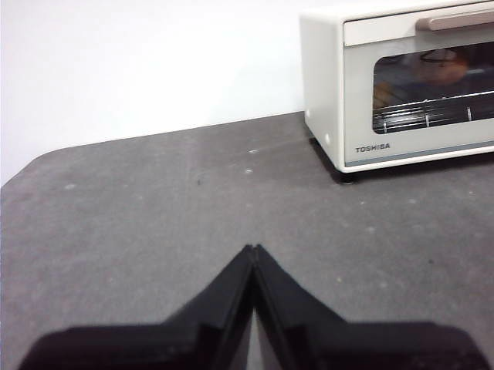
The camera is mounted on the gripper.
[request] Work out how much the end effector should move sideways and vertically to point at the handle located at column 464, row 19.
A) left 7.8 in, down 4.0 in
B) right 7.8 in, down 4.0 in
C) left 7.8 in, up 4.0 in
D) right 7.8 in, up 4.0 in
[reply] D
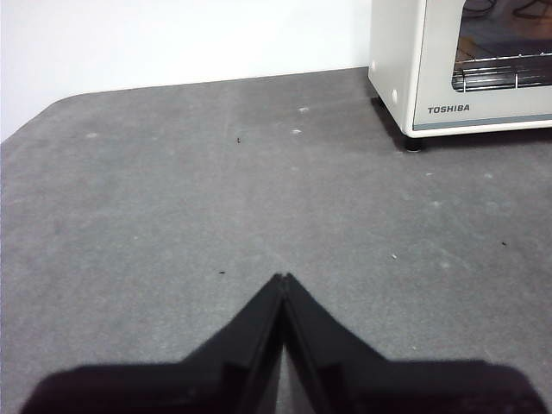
[request] Work out how much the end effector should move sideways and vertically to point at the cream-white oven located at column 461, row 66.
A) left 6.6 in, up 2.6 in
B) right 6.6 in, up 2.6 in
C) left 6.6 in, down 2.6 in
D) right 6.6 in, down 2.6 in
[reply] B
